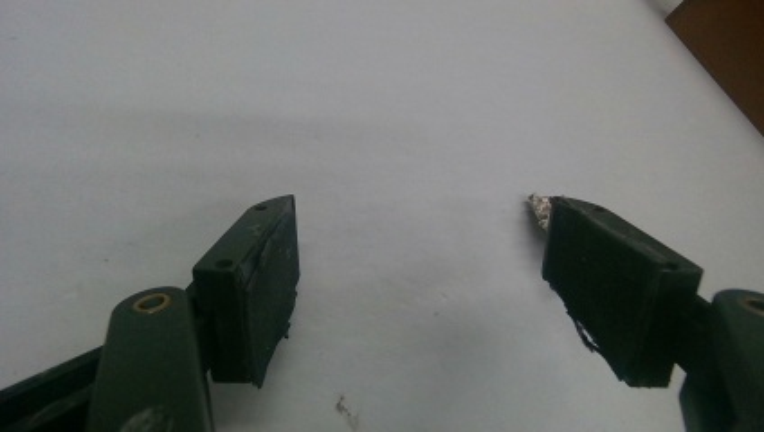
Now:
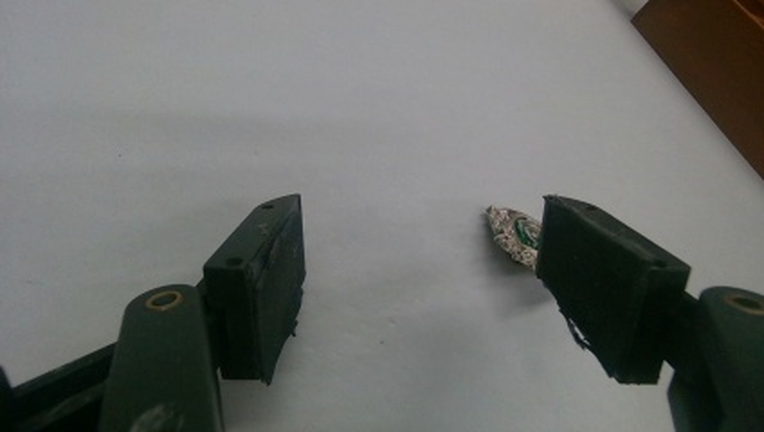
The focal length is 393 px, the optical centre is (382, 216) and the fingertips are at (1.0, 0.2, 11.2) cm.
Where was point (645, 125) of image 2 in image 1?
[678, 124]
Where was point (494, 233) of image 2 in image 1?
[538, 218]
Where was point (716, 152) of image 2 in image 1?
[751, 152]
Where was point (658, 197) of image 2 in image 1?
[690, 196]
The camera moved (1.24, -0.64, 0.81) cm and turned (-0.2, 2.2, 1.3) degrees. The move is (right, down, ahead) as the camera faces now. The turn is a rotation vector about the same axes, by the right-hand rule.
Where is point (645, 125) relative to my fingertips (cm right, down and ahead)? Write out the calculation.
Match in image 1: (678, 124)
Lens distortion: small
Corrected for the turn = (678, 124) rotated by (0.2, -2.2, -1.3) degrees = (653, 119)
Parallax in x = 653 - 645 = 8 px, too small to triangulate
Estimated depth ≈ 24.1 cm
Right of the camera ≈ 16.4 cm
Down from the camera ≈ -5.7 cm
From the fingertips = (right, down, depth) - fingertips = (16.4, -5.7, 24.1) - (1.0, 0.2, 11.2) = (15.4, -5.9, 12.9) cm
Between the fingers? no
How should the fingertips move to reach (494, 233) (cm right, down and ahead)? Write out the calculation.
Match in image 1: (538, 218)
Lens distortion: small
Corrected for the turn = (538, 218) rotated by (0.2, -2.2, -1.3) degrees = (521, 213)
Parallax in x = 521 - 494 = 27 px
Pixels from centre = 521 - 382 = 139 px
Depth = (focal length * move right - pixels from centre * move ahead) / parallax = (393 * 1.24 - 139 * 0.81) / 27 = (487.32 - 112.59) / 27 = 374.73 / 27 = 13.9 cm
Right of the camera = (x - centre x) * depth / focal length = (494 - 382) * 13.9 / 393 = 4.0 cm
Down from the camera = (y - centre y) * depth / focal length = (233 - 216) * 13.9 / 393 = 0.6 cm
From the fingertips = (right, down, depth) - fingertips = (4.0, 0.6, 13.9) - (1.0, 0.2, 11.2) = (3.0, 0.4, 2.7) cm
Between the fingers? no
